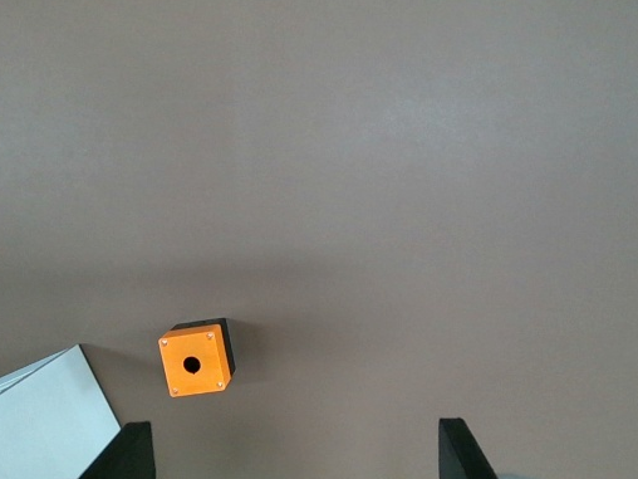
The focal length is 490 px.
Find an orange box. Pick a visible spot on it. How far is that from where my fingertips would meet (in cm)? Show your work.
Where the fingertips would meet: at (296, 426), depth: about 16.4 cm
Orange box: at (195, 348), depth: about 60.3 cm
Ahead = object depth - fingertip depth = 60.3 - 16.4 = 43.9 cm
Right of the fingertips: about -15.4 cm
Down from the fingertips: about 6.3 cm
Straight-line distance = sqrt(ahead^2 + right^2 + down^2) = sqrt(43.9^2 + (-15.4)^2 + 6.3^2) = 46.9 cm
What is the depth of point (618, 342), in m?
0.64
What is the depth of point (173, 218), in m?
0.64
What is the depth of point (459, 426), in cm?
13.8
